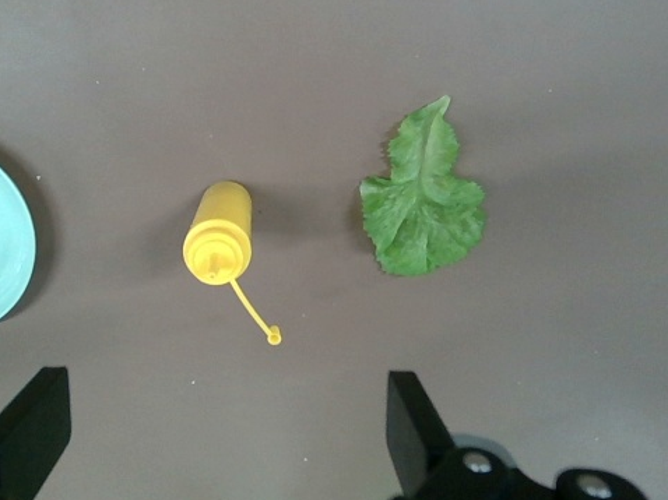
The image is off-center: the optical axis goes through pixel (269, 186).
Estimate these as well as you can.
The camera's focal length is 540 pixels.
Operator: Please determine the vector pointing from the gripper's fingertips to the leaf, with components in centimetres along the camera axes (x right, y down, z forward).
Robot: [15.8, -3.0, 34.4]
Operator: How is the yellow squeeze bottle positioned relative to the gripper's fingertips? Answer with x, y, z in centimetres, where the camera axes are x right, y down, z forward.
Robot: [-2.4, -1.7, 19.8]
